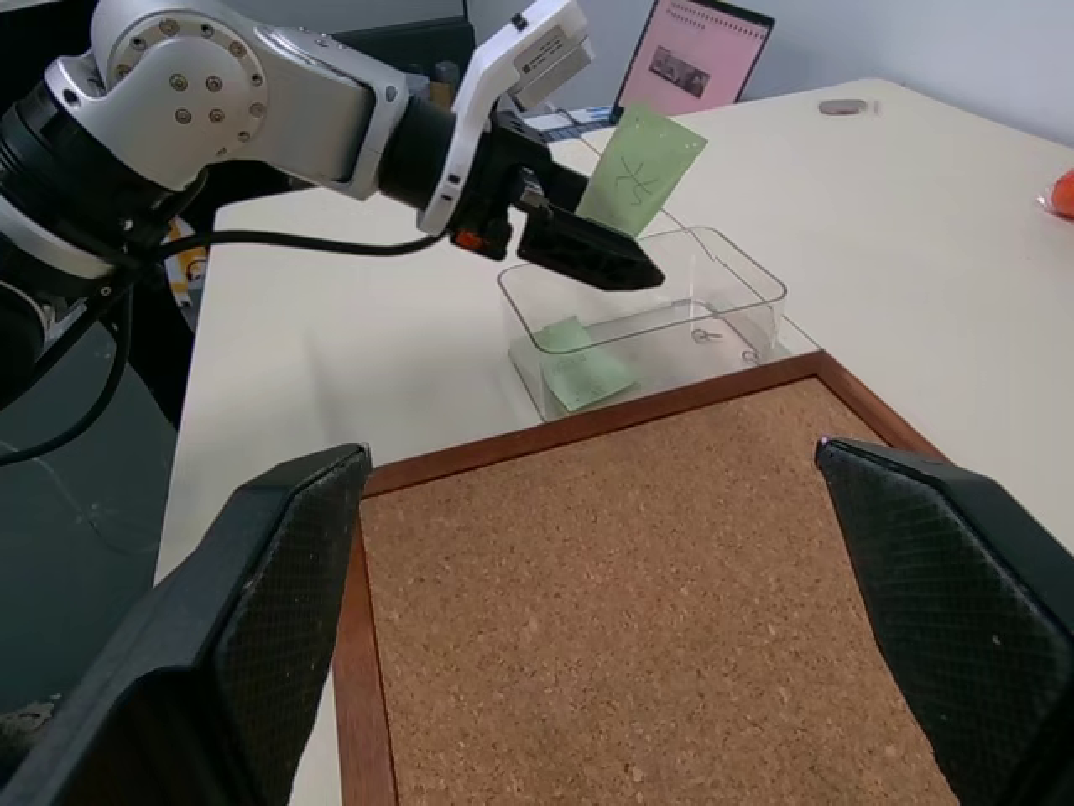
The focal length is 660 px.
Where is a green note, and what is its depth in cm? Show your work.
Position in the image: (640, 167)
Edge pixels: (601, 154), (672, 192)
Apparent size = √((672 - 601)² + (192 - 154)²) = 81 px
Physical size ≈ 4.0 cm
Depth = focal length × physical size / apparent size = 660 × 4.0 / 81 = 32.6 cm
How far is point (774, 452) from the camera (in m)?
0.321
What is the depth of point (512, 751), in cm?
22.5
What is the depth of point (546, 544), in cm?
29.2
